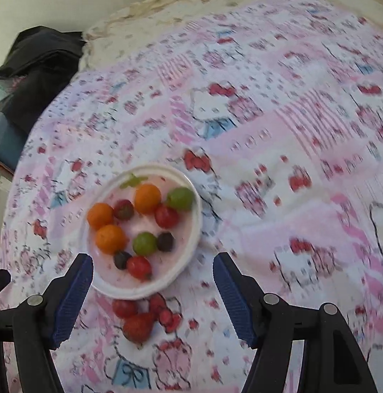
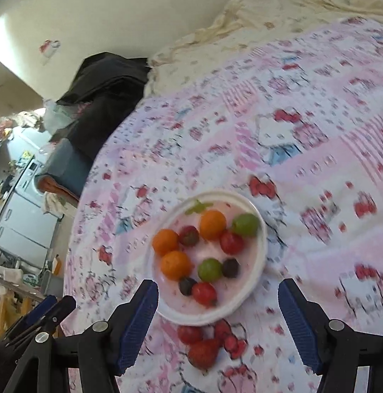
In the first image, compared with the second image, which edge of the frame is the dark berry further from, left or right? Right
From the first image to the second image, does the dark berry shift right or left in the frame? Right
